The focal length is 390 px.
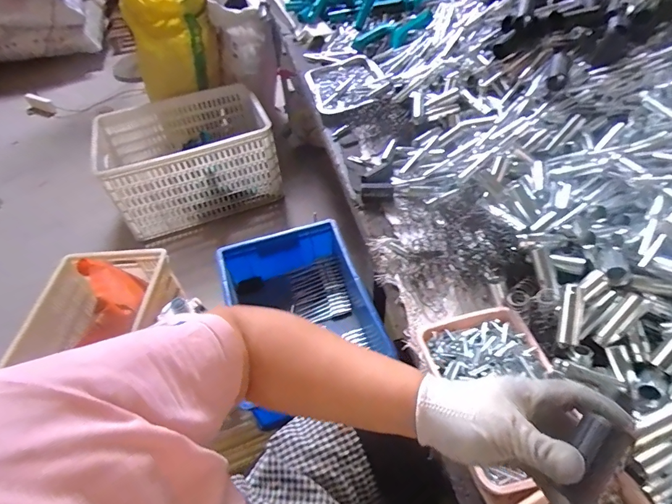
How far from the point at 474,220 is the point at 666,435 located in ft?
1.10

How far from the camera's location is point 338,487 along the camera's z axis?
0.54 metres

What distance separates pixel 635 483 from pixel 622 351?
0.14 m

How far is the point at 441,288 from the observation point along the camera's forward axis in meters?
0.59

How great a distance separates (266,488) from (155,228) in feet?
4.14

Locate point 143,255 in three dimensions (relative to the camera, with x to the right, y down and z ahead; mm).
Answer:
(-569, 10, 1148)

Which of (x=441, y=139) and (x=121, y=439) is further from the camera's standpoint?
(x=441, y=139)

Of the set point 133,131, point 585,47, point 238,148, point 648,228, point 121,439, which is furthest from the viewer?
point 133,131

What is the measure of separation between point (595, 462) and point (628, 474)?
0.19 meters

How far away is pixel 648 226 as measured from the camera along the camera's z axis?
1.544ft

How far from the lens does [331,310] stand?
0.96m

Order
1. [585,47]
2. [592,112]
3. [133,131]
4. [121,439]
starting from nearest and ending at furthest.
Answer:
[121,439] < [592,112] < [585,47] < [133,131]

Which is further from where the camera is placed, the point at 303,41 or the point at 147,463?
the point at 303,41

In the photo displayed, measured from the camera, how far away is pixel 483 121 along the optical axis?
0.74 meters

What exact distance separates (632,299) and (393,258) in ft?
1.02

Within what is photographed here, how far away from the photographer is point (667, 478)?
0.38 metres

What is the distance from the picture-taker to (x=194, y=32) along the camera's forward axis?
5.119 ft

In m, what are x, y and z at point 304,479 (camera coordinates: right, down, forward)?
(-0.043, 0.313, 0.534)

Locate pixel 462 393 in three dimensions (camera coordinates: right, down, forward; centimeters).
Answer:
(10.5, 11.7, 32.0)

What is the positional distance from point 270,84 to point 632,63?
159.0 centimetres

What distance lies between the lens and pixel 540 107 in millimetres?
681

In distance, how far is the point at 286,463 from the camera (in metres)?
0.55

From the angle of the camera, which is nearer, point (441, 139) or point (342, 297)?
point (441, 139)
